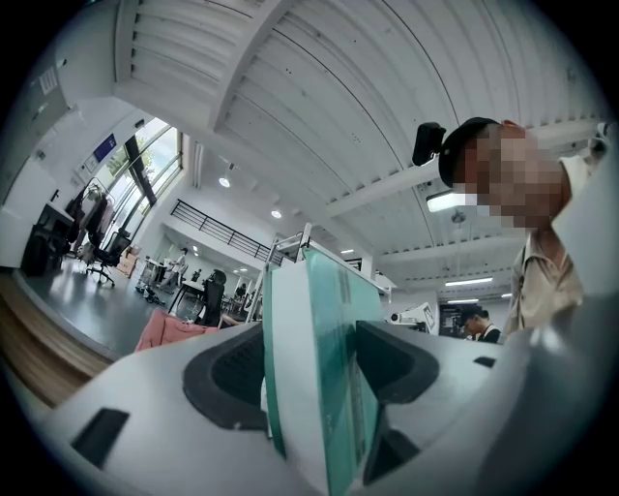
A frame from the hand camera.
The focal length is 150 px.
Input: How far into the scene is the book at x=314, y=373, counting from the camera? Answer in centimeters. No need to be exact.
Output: 6 cm
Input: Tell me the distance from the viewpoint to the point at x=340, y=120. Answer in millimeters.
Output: 1152 mm
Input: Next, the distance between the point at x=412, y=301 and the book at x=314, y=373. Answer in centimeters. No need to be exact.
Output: 584 cm
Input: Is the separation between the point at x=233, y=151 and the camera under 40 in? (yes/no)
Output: no
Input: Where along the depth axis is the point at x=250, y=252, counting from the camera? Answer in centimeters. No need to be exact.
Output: 686 cm
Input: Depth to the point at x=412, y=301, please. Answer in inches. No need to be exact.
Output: 171 in
